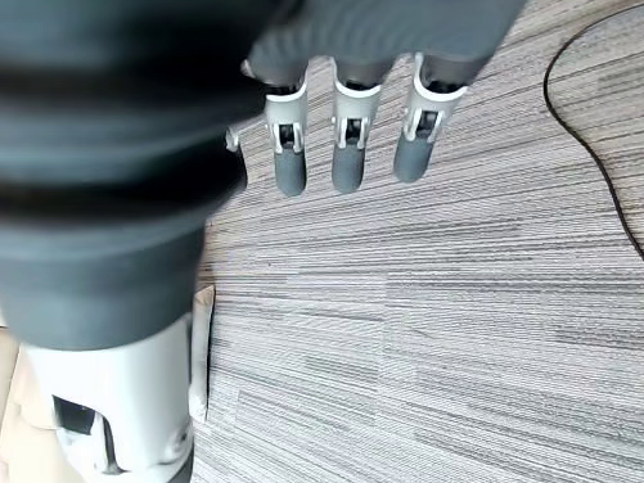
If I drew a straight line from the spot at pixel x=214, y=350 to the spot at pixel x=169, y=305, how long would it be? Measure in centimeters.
About 120.8 cm, straight-line.
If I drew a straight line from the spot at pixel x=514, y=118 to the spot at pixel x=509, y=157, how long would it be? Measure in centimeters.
About 6.8 cm, straight-line.
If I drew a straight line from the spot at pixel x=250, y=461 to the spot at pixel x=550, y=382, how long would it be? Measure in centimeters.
About 72.7 cm, straight-line.
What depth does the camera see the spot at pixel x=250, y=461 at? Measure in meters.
The depth is 0.997 m.
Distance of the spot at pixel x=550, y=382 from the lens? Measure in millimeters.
Roughly 644 mm from the viewpoint.
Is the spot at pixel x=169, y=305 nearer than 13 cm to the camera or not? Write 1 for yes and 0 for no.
1
